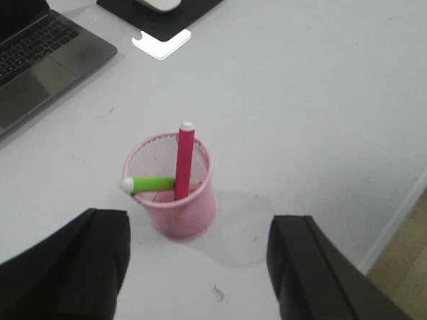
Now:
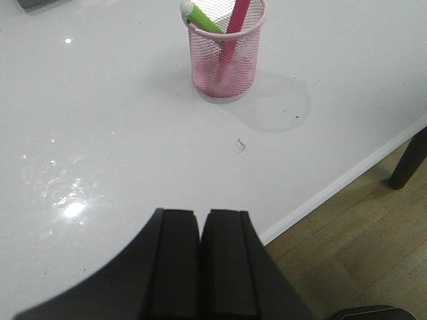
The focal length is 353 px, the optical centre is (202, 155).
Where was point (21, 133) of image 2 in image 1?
out of view
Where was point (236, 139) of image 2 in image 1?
[212, 287]
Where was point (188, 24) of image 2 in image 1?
[134, 197]
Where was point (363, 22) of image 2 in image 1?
[309, 111]
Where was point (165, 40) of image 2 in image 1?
[114, 174]
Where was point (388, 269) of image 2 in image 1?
[390, 291]
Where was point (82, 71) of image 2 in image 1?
[32, 234]
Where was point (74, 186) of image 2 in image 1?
out of view
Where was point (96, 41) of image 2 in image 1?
[41, 191]
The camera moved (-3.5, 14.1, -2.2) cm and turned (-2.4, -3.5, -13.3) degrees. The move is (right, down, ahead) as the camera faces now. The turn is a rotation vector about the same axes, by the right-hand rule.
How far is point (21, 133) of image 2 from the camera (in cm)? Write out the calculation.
Match in image 1: out of view, so can't triangulate
Estimated depth: about 42.1 cm
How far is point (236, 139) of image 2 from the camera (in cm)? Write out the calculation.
Match in image 1: (212, 287)
Lens distortion: small
Without the rotation = (212, 287) rotated by (2.4, 3.5, 13.3) degrees = (205, 272)
Parallax in y = 272 - 139 = 133 px
Pixels from centre = 272 - 155 = 117 px
Depth = (focal length * move down - pixels from centre * move ahead) / parallax = (353 * 14.1 - 117 * (-2.2)) / 133 = (4977.3 - (-257.4)) / 133 = 5234.7 / 133 = 39.4 cm
